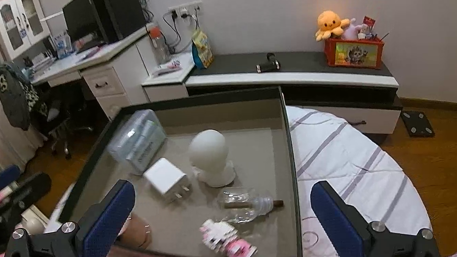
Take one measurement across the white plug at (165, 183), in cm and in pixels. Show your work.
Real span ≈ 4.0 cm
Edge pixels: (157, 192), (180, 169)
Apparent span = √((180 − 157)² + (192 − 169)²) = 33 px
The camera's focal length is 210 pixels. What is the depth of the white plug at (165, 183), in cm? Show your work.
Depth = focal length × real span ÷ apparent span = 210 × 4.0 ÷ 33 = 25.5 cm
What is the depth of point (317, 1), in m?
0.96
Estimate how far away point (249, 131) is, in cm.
31.6
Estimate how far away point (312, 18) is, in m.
1.04
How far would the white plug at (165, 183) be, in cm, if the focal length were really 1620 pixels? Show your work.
Depth = focal length × real span ÷ apparent span = 1620 × 4.0 ÷ 33 = 196.4 cm
